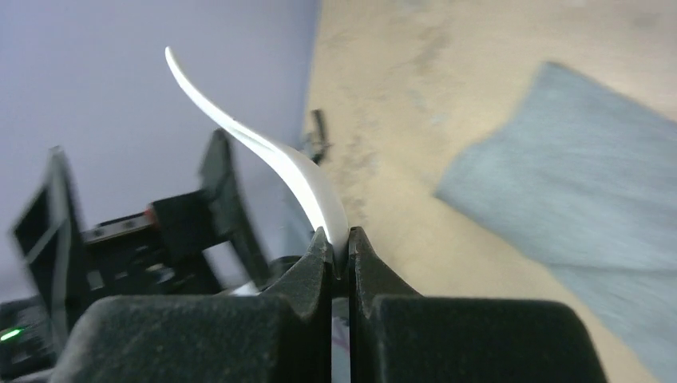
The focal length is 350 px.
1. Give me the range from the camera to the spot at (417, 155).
Approx. 425mm
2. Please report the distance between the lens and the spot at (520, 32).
Approx. 299mm
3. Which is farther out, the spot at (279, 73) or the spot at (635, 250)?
The spot at (279, 73)
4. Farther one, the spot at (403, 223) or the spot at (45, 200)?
The spot at (403, 223)
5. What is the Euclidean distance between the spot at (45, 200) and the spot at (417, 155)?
Approx. 351mm
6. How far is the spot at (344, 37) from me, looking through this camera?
Approx. 529mm
